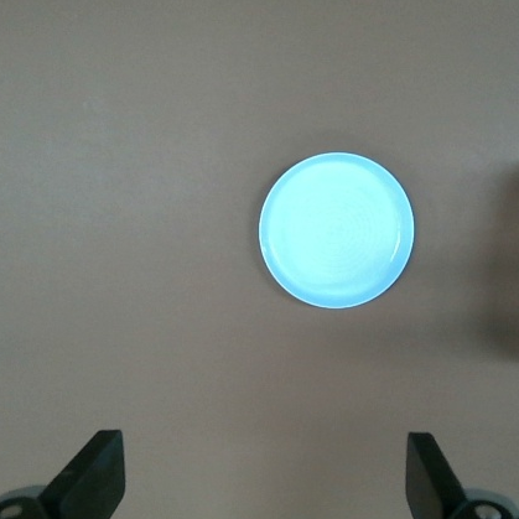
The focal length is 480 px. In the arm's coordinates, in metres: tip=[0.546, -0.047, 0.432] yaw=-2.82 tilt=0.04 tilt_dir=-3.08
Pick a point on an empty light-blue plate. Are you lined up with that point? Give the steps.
Empty light-blue plate: at (337, 231)
Going straight down, the gripper lands at: (275, 293)
Error right in the picture ~ 0.077 m
Error up in the picture ~ 0.077 m
Picture right, in the arm's axes = (cos(yaw), sin(yaw)) = (cos(-2.82), sin(-2.82)) = (-0.949, -0.316)
Picture up, in the arm's axes = (-sin(yaw), cos(yaw)) = (0.316, -0.949)
Move = error right * picture right + error up * picture up = 0.077 * (-0.949, -0.316) + 0.077 * (0.316, -0.949) = (-0.049, -0.097) m
New position = tip + move = (0.546, -0.047) + (-0.049, -0.097) = (0.497, -0.144) m
Length of the move = sqrt((-0.049)**2 + (-0.097)**2) = 0.109 m
Lined up (within 0.02 m)? 0.109 >= 0.02, so no
